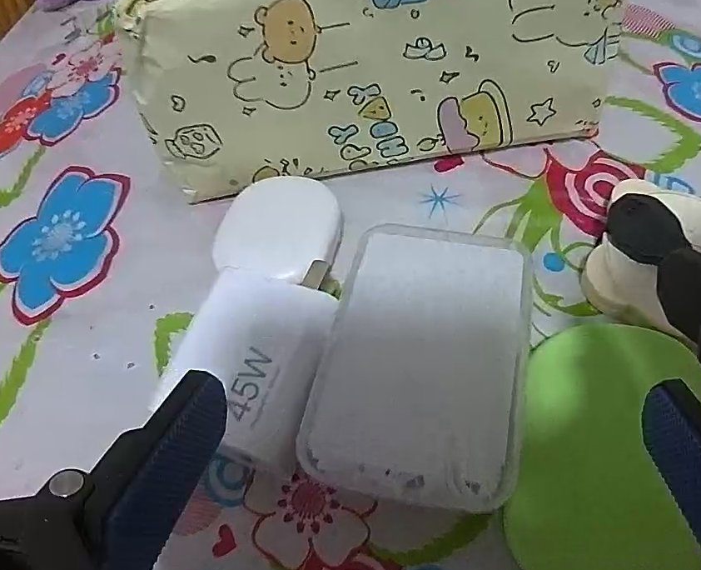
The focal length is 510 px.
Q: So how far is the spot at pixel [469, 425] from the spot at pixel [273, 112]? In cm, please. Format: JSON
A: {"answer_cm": 12.8}
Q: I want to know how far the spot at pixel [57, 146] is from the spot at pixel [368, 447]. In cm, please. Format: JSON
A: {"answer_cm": 26.4}
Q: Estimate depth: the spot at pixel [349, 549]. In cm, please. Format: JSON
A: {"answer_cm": 13.8}
